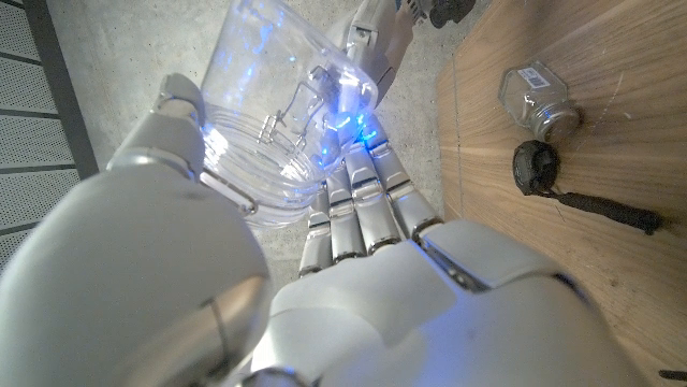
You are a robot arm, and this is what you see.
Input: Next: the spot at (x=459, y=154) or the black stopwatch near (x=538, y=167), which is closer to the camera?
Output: the black stopwatch near (x=538, y=167)
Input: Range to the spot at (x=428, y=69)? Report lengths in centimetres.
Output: about 81.2 cm
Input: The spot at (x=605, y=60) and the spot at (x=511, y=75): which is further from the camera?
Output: the spot at (x=511, y=75)
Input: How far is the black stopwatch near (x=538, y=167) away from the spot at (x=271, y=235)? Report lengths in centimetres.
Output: about 92.8 cm
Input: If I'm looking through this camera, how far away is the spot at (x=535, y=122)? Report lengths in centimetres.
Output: about 24.5 cm
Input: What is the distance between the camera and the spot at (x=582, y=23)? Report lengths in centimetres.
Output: about 21.9 cm
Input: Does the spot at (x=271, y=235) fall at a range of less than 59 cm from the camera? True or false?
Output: false
